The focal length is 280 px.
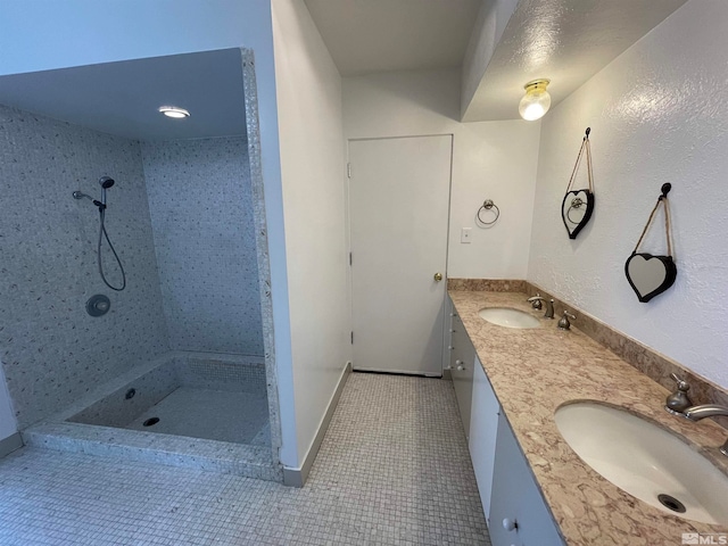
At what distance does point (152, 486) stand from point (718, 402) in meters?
2.45

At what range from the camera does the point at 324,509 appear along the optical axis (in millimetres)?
1393

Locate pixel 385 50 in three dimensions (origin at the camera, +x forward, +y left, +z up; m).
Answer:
(1.84, -0.14, 1.47)

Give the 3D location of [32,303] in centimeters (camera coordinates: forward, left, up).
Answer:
(179, 213, -19)

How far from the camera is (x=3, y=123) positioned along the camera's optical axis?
5.40 ft

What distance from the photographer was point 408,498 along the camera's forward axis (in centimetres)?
144

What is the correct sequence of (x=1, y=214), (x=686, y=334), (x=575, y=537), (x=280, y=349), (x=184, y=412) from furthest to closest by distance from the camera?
(x=184, y=412), (x=1, y=214), (x=280, y=349), (x=686, y=334), (x=575, y=537)

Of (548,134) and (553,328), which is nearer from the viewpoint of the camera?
(553,328)

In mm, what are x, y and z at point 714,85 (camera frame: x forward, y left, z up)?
(873, -1098, 585)

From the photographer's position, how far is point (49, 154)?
186 centimetres

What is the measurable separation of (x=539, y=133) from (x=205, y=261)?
9.83 ft

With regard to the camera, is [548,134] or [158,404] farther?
[158,404]

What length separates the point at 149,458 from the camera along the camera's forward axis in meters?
1.66

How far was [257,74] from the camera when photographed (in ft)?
3.75

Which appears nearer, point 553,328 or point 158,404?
point 553,328

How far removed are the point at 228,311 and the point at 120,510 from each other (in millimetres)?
1550

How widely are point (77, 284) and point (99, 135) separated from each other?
45.9 inches

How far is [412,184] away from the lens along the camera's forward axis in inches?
89.7

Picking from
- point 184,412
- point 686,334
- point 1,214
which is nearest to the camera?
point 686,334

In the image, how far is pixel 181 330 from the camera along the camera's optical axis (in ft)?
9.22

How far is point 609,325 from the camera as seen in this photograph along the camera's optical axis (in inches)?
52.3

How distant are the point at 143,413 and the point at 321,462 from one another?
1729mm

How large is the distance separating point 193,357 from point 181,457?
4.14 feet
